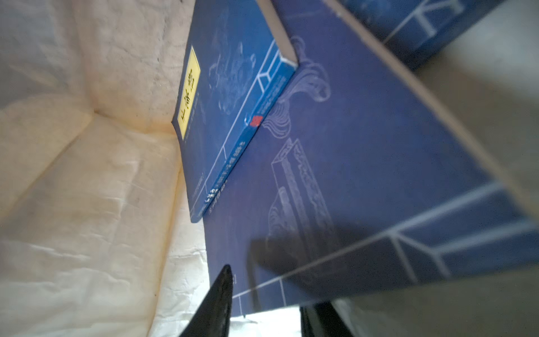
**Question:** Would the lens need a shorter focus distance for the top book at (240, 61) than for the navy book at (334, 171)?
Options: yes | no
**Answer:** no

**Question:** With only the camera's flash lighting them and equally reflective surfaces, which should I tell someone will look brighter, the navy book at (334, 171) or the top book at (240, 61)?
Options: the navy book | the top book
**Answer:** the navy book

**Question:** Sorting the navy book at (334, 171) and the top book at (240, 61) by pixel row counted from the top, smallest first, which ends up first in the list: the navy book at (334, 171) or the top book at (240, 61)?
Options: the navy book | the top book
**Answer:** the top book

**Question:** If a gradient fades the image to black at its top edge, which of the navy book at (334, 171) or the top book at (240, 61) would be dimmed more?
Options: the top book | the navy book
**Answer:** the top book

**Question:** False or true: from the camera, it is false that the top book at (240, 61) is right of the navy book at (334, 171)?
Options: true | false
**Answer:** true

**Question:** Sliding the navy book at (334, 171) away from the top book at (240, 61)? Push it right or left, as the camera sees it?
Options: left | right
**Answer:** right

